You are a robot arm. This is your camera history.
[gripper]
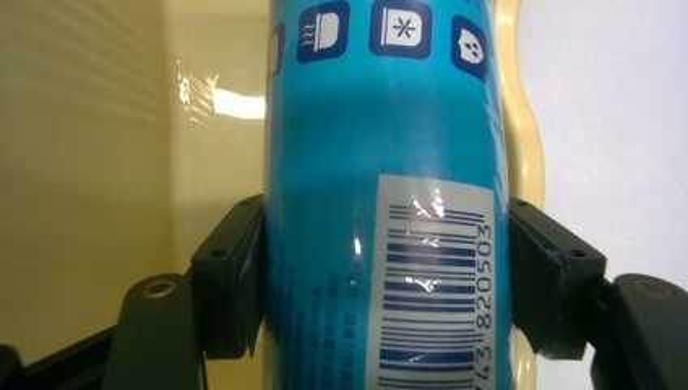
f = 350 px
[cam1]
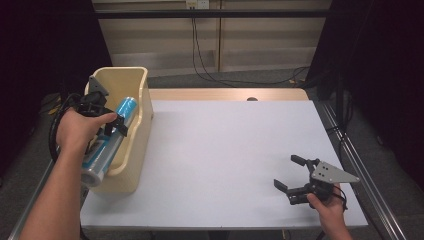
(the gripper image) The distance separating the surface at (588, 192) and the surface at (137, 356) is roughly 34.1 cm.
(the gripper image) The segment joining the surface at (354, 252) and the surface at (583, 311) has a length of 4.8 cm.
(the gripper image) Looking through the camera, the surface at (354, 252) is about 6.8 cm away.
